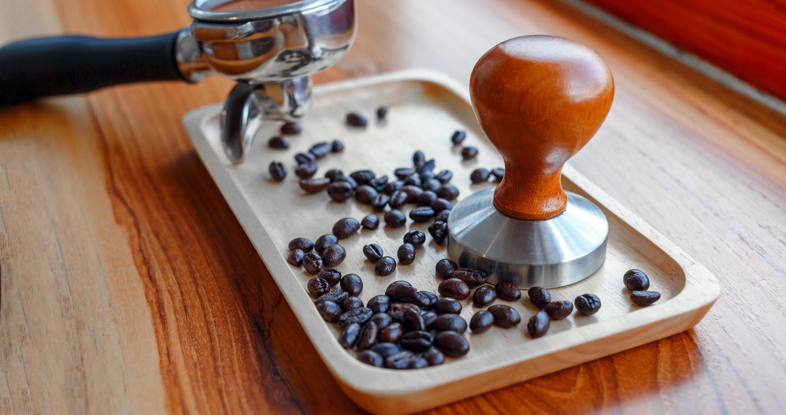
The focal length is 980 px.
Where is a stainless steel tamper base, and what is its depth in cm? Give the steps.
Position in the image: (527, 242)
Edges: (447, 237), (604, 247)
Apparent span = √((604 − 447)² + (247 − 237)²) = 157 px
Physical span ≈ 5.7 cm
Distance from the camera = focal length × physical span ÷ apparent span = 980 × 5.7 ÷ 157 = 35.6 cm
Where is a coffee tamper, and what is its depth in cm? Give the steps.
Position in the image: (535, 156)
Edges: (523, 285), (546, 38)
Apparent span = √((546 − 523)² + (285 − 38)²) = 248 px
Physical span ≈ 8.8 cm
Distance from the camera = focal length × physical span ÷ apparent span = 980 × 8.8 ÷ 248 = 34.8 cm
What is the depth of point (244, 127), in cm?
43.2
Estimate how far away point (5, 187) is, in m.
0.443
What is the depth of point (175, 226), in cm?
41.6
